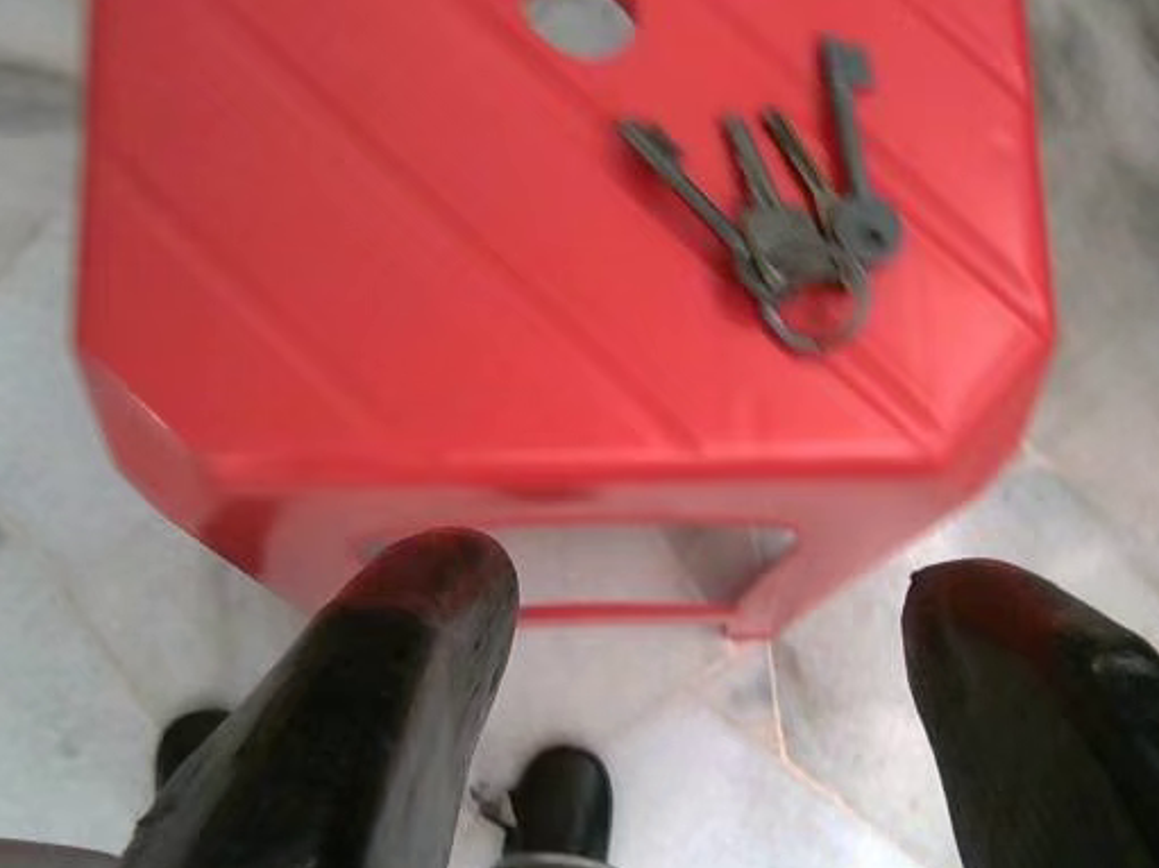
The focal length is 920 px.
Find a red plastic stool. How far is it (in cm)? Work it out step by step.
Pixel: (395, 300)
Opposite edges: (80, 315), (1051, 315)
Apparent span = 1051 − 80 = 971 px
Physical span ≈ 26.4 cm
Distance from the camera = focal length × physical span ÷ apparent span = 920 × 26.4 ÷ 971 = 25.0 cm
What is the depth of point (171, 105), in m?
0.241
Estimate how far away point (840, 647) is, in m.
0.686
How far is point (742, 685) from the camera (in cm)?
67.5
